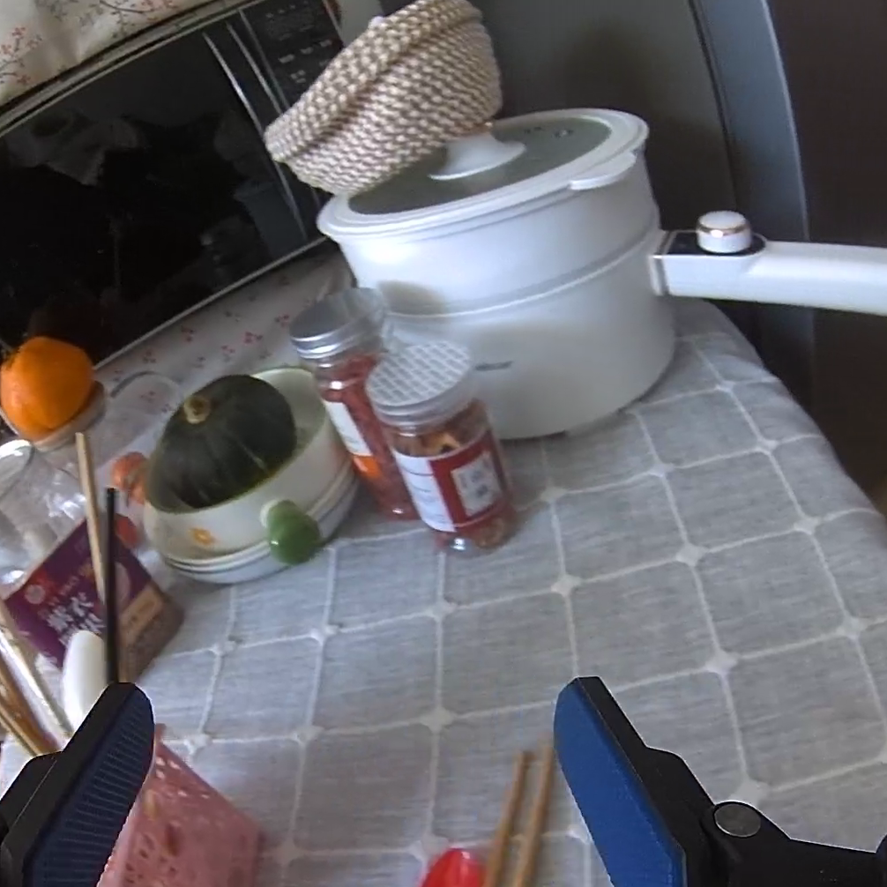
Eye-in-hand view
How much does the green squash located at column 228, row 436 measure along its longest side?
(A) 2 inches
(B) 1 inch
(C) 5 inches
C
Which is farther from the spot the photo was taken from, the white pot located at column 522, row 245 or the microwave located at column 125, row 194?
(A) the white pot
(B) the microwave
B
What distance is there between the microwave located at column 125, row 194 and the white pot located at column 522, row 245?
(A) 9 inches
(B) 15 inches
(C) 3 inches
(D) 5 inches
B
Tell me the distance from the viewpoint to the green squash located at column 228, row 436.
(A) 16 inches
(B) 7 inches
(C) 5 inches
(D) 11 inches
A
